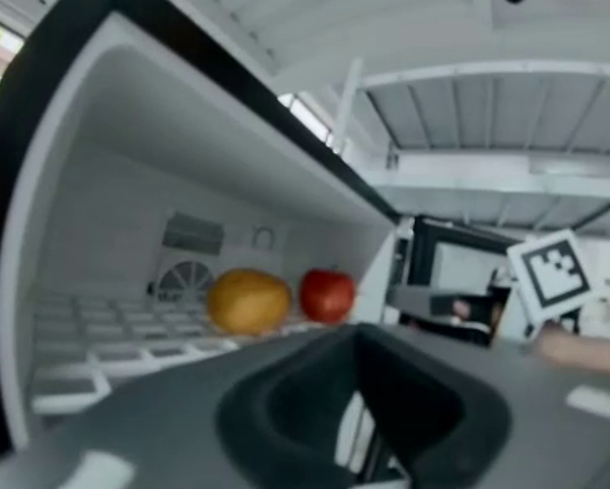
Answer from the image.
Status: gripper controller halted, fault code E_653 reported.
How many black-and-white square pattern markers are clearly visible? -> One black-and-white square marker is clearly visible.
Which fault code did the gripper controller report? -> The gripper controller reported fault code E_653.
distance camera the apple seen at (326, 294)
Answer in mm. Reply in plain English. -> The image puts the apple seen at (326, 294) at a depth of 308 millimetres.
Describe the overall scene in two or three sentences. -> A wide-angle camera looks past a dark gripper into an open white compartment, where a yellow-orange item and a red item rest on a white wire rack. To the right is a cluttered area with a black-and-white square marker and part of what looks like a person's arm. Pale, ribbed structures fill the upper part of the view.
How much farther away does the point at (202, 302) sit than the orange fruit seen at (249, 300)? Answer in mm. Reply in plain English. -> Behind the orange fruit seen at (249, 300), at a greater camera distance, sits the point at (202, 302), by 114 millimetres.
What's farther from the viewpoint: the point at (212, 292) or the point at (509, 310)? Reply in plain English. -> Of the point at (212, 292) and the point at (509, 310), the more distant from the viewpoint is the point at (212, 292).
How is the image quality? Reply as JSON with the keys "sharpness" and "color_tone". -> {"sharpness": "soft and somewhat blurry", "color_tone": "mostly muted greys and whites"}
